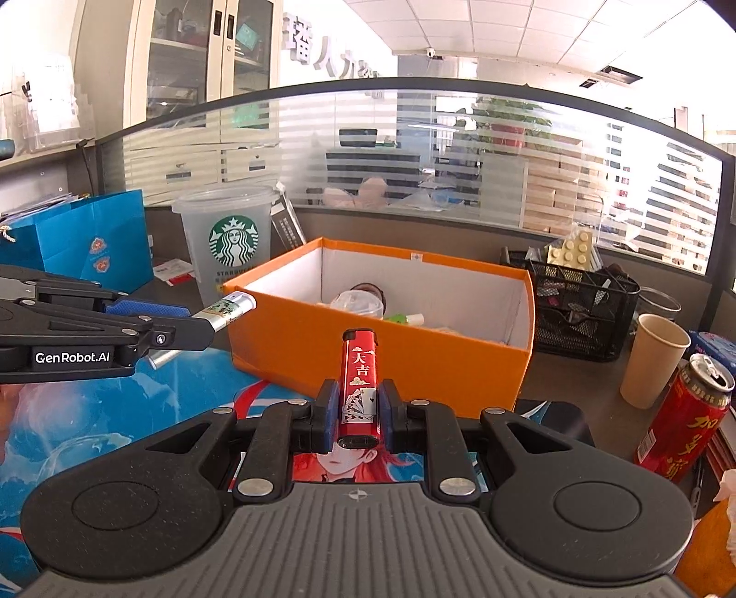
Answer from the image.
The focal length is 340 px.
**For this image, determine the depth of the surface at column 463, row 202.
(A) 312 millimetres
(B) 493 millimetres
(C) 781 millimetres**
(B)

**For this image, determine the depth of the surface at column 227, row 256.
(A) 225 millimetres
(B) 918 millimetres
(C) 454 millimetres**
(C)

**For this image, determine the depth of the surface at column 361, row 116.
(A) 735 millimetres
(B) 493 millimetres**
(B)

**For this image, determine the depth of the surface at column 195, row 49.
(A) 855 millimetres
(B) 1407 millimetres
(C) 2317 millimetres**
(A)

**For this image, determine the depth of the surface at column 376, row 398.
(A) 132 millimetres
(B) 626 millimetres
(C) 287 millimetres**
(A)

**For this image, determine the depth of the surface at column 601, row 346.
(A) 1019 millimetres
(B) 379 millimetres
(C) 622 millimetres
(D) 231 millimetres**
(B)

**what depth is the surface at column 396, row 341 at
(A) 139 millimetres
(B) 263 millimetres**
(B)

